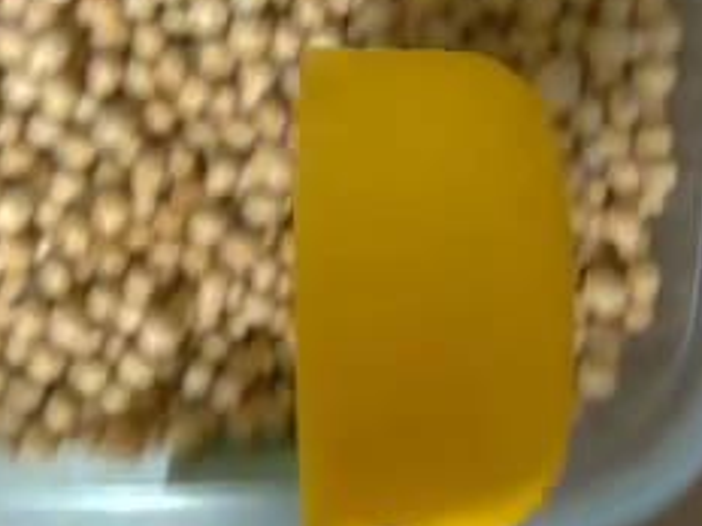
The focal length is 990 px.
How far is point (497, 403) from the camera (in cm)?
10.7
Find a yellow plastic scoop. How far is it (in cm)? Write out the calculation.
Position in the image: (431, 204)
Edge pixels: (295, 306), (573, 306)
Apparent size = 573 - 295 = 278 px
True size ≈ 3.2 cm
Distance = focal length × true size / apparent size = 990 × 3.2 / 278 = 11.4 cm
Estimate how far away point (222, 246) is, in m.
0.165
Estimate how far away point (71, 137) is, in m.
0.162
